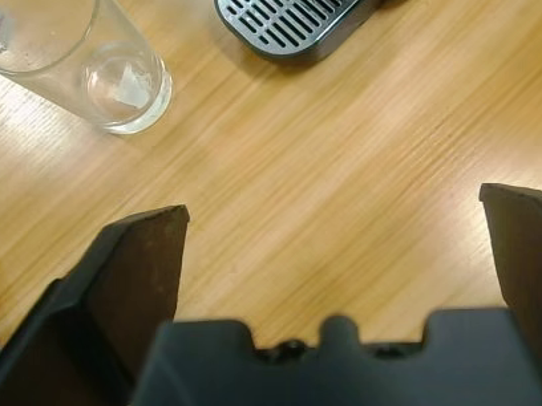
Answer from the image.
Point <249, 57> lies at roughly 28.9 centimetres from the camera.
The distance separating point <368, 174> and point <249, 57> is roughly 11.9 centimetres.
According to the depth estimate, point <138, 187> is 28.6 centimetres from the camera.
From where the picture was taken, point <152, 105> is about 28.1 centimetres away.
